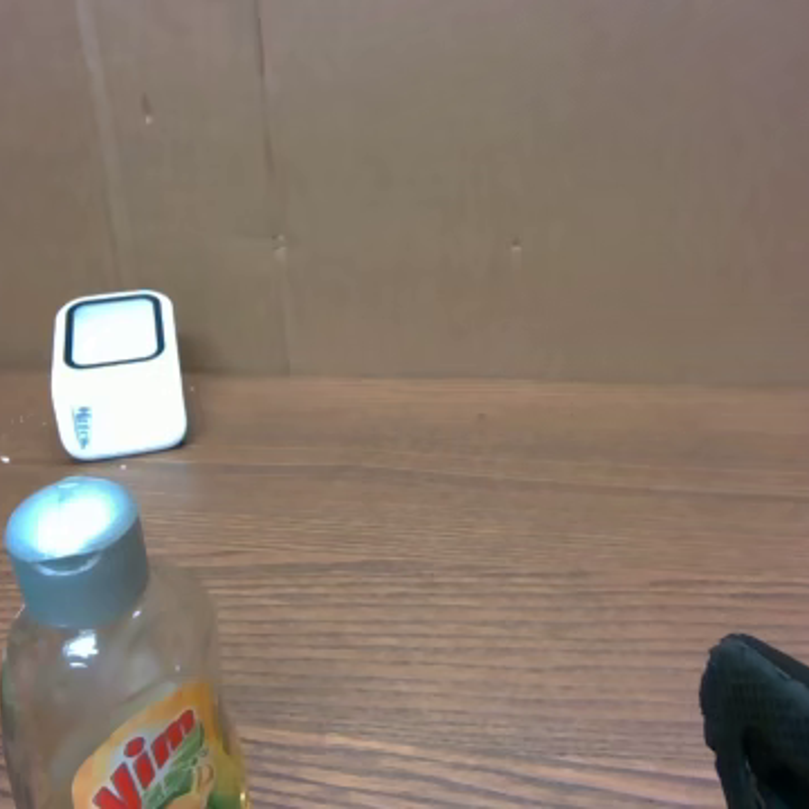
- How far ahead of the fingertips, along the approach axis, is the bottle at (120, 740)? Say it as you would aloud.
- Fifty-eight millimetres.
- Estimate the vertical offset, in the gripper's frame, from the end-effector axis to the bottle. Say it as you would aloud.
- Down: eighty-two millimetres.
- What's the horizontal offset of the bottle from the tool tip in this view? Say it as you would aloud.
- Left: fifty-nine millimetres.
